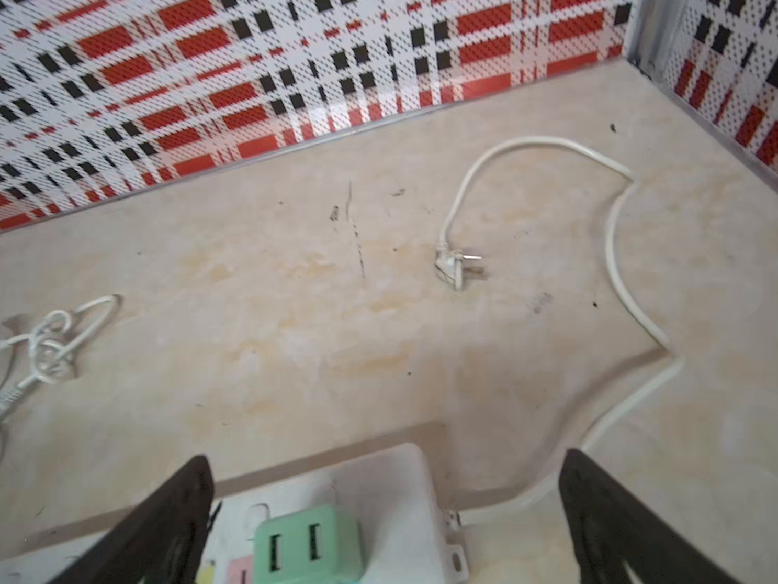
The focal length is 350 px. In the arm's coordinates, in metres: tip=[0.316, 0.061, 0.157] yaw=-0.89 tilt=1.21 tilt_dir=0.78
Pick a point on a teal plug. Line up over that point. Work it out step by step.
Teal plug: at (307, 546)
Going straight down, the gripper lands at: (434, 543)
Error right in the picture: about -0.049 m
Error up in the picture: about -0.005 m
Picture right, in the arm's axes = (cos(yaw), sin(yaw)) = (cos(-0.89), sin(-0.89)) = (0.629, -0.777)
Picture up, in the arm's axes = (-sin(yaw), cos(yaw)) = (0.777, 0.629)
Move = error right * picture right + error up * picture up = -0.049 * (0.629, -0.777) + (-0.005) * (0.777, 0.629) = (-0.035, 0.035) m
Goal = tip + move = (0.316, 0.061) + (-0.035, 0.035) = (0.281, 0.096) m
Distance to move = sqrt((-0.035)^2 + 0.035^2) = 0.049 m
Lined up before the move (within 0.02 m)? 0.049 >= 0.02, so no
